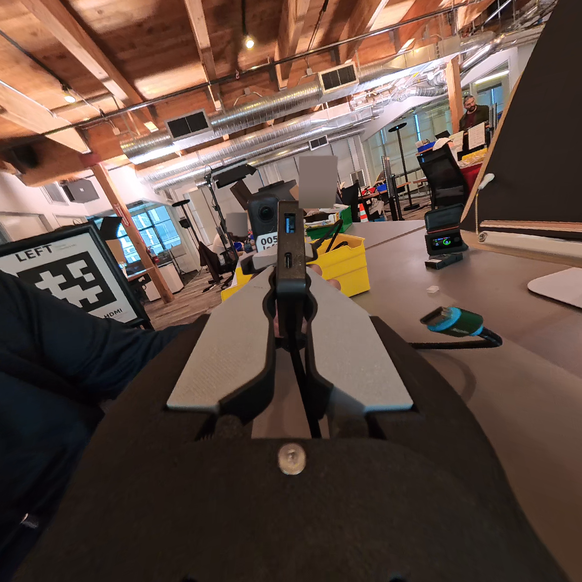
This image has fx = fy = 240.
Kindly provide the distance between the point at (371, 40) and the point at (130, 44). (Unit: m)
My estimate is 4.143 m.
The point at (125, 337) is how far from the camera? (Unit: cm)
It's about 41.2 cm away.
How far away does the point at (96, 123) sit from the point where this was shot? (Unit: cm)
I'd say 426.9 cm.
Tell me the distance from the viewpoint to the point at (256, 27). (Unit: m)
Approximately 3.455 m.
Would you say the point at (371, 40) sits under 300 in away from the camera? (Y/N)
Y
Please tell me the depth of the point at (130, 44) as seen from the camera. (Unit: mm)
Estimated at 3017 mm.
